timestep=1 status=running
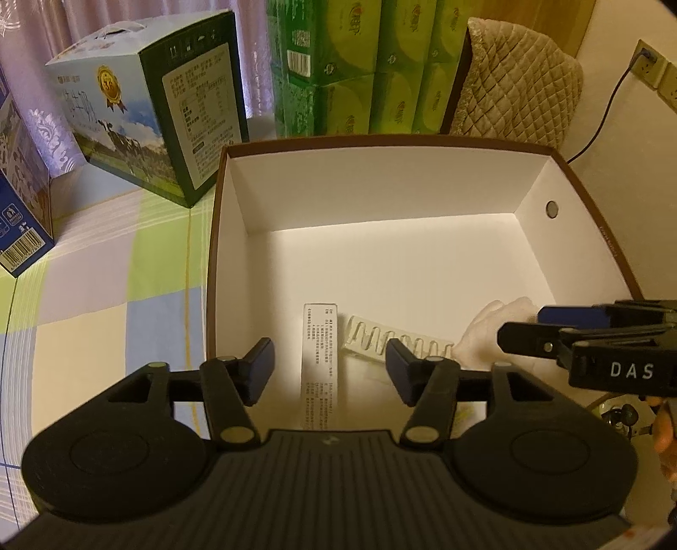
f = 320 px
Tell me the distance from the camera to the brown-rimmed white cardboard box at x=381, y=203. Roughly 32.0 cm from the viewpoint.
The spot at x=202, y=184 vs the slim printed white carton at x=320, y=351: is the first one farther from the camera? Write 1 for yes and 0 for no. 1
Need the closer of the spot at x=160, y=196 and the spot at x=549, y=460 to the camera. The spot at x=549, y=460 is nearer.
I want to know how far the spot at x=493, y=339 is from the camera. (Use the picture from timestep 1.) The camera is 24.4 cm from the spot at x=493, y=339.
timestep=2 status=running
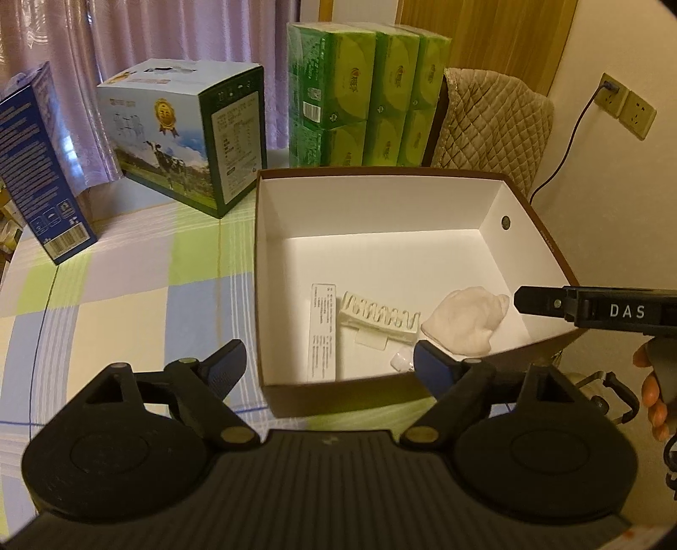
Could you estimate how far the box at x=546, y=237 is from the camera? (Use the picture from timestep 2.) Looks like 32.8 cm.
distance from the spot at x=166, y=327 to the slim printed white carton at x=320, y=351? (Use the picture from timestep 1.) approx 15.6 cm
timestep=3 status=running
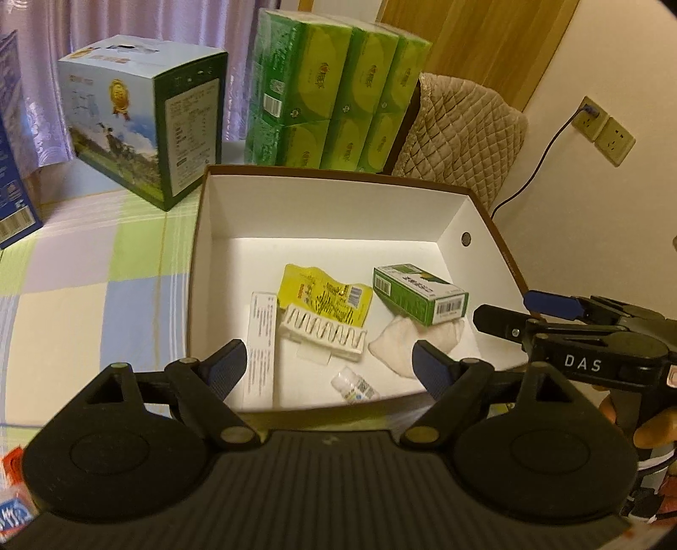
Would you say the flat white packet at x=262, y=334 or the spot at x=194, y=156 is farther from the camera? It's the spot at x=194, y=156.
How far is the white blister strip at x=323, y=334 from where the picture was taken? Depth: 30.6 cm.
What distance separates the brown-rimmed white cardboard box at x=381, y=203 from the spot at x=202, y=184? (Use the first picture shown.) The distance is about 20.9 cm.
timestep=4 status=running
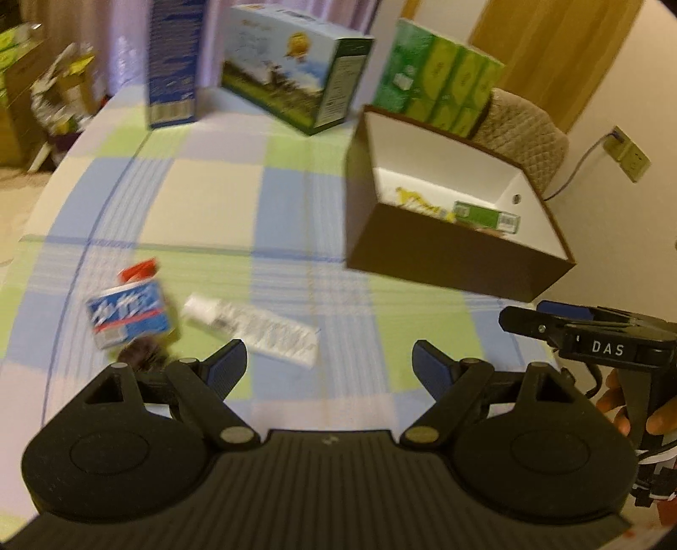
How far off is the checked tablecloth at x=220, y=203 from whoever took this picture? 40.8 cm.
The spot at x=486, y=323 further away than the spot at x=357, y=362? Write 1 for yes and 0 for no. 1
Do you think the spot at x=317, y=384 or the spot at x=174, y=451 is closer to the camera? Pretty sure it's the spot at x=174, y=451.
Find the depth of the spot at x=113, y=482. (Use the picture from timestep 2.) 3.8 cm, roughly.
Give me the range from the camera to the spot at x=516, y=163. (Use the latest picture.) The depth is 51.7 cm.
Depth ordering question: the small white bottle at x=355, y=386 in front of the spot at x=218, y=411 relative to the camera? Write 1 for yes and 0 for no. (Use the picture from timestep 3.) 0
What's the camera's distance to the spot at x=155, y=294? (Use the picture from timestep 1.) I'd estimate 28.8 cm.
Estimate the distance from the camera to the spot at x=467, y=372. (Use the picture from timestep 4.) 9.0 cm, roughly.
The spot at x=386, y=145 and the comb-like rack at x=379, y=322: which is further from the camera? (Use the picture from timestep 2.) the spot at x=386, y=145
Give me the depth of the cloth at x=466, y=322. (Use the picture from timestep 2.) About 33.8 cm.
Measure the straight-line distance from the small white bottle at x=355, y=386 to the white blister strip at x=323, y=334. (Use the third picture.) The distance is about 6.7 cm.
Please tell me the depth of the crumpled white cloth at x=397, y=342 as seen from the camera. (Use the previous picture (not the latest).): 33.8 cm.
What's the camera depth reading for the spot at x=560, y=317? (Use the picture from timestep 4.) Depth: 16.6 cm.
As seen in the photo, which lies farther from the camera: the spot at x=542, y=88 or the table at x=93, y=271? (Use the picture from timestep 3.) The spot at x=542, y=88 is the more distant one.
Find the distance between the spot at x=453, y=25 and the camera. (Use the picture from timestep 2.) About 44.1 cm.
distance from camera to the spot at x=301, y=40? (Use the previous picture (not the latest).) I'd estimate 27.3 cm.
